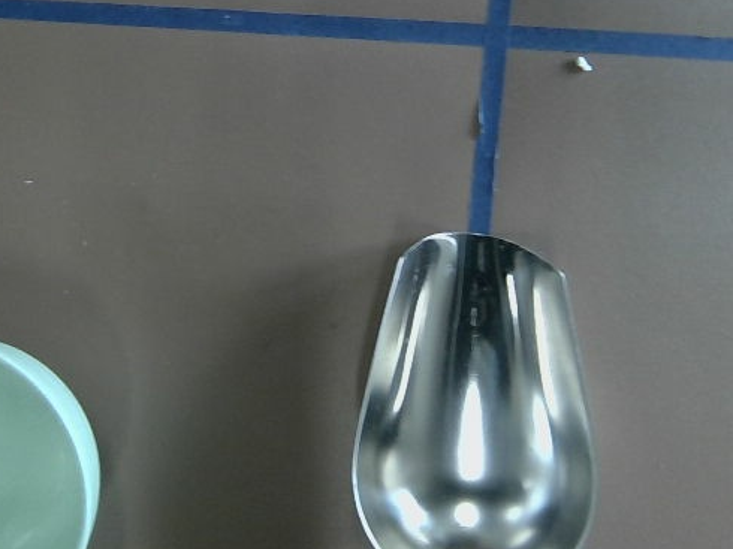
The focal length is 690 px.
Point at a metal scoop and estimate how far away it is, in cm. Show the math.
Position in the image: (474, 470)
Edge pixels: (362, 411), (585, 411)
Size in pixels = 585 − 362 = 223 px
True size ≈ 9.4 cm
Depth = focal length × true size ÷ size in pixels = 690 × 9.4 ÷ 223 = 29.1 cm
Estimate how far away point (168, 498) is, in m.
0.334
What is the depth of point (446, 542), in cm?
29.2
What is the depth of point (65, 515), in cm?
32.8
